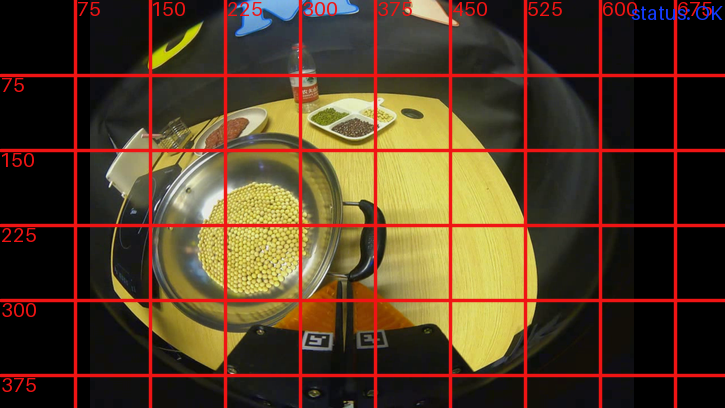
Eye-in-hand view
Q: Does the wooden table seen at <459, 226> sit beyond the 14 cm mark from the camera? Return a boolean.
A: true
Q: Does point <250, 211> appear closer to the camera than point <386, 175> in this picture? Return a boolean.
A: true
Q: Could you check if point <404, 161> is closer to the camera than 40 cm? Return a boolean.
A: true
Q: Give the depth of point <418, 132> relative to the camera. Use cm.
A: 33.3
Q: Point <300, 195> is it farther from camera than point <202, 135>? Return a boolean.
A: false
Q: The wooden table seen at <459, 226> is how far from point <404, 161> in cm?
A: 14.4
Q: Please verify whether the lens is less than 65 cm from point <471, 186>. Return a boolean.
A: true
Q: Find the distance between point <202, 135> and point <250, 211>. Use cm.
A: 36.3
